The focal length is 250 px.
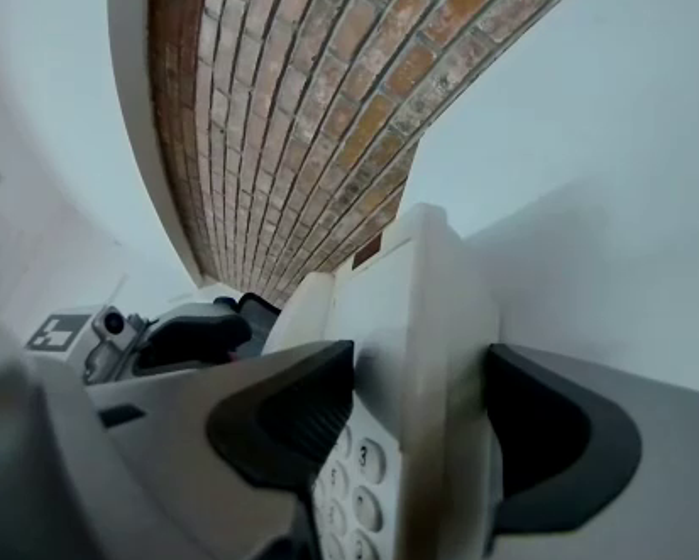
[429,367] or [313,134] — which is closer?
[429,367]

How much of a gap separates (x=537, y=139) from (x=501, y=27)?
0.26 metres

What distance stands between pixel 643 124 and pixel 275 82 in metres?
0.60

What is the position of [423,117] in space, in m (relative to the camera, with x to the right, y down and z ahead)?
(0.126, -0.300, 0.399)

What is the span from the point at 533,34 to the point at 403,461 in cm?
44.1

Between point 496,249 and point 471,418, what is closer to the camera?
point 471,418

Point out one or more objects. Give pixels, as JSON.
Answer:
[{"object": "keypad", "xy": [351, 474]}]

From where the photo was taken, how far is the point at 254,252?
4.469 ft

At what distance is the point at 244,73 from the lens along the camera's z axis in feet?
1.48

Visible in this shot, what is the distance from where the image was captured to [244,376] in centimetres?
7.1

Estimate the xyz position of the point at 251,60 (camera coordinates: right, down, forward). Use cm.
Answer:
(-23.4, -42.7, 41.6)

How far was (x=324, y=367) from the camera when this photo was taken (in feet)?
0.28

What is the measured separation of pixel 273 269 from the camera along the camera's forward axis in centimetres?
150.5

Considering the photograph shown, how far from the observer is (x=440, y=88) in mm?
335

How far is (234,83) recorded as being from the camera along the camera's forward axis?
1.584 feet

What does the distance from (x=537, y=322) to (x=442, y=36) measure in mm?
416

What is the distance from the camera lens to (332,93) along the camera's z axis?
427 mm

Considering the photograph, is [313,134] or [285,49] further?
[313,134]
